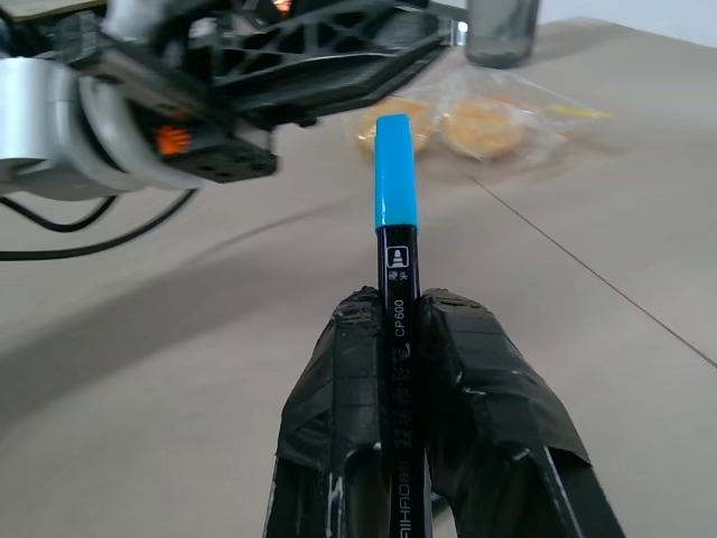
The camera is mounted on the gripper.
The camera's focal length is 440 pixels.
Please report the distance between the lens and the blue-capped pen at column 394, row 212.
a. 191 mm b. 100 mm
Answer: b.
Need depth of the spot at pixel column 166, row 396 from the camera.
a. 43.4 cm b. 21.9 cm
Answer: b.
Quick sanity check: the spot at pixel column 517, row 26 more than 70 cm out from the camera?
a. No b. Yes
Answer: a.
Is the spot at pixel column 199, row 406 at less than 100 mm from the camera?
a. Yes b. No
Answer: b.
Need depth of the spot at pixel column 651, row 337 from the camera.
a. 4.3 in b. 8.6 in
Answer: b.
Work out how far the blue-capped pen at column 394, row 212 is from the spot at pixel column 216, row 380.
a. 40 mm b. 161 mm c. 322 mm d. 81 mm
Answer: b.
